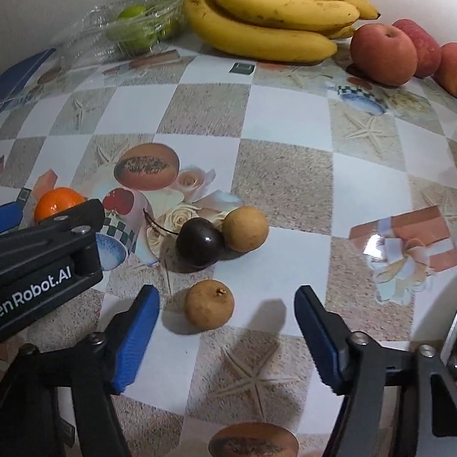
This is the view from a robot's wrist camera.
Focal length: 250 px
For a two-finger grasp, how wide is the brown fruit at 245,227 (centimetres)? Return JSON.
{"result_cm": 2.4}
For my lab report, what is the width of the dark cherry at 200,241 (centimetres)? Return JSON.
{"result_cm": 2.5}
